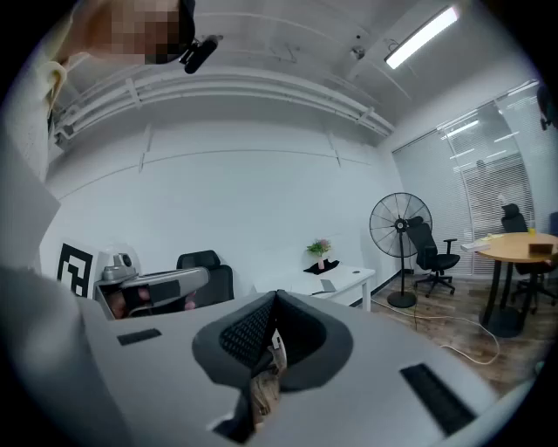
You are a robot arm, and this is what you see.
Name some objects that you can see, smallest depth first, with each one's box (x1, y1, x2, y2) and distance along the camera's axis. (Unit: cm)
- black office chair: [176, 251, 234, 308], 97.0 cm
- black cloth: [303, 259, 339, 275], 124.6 cm
- potted pink flower: [307, 238, 331, 270], 126.5 cm

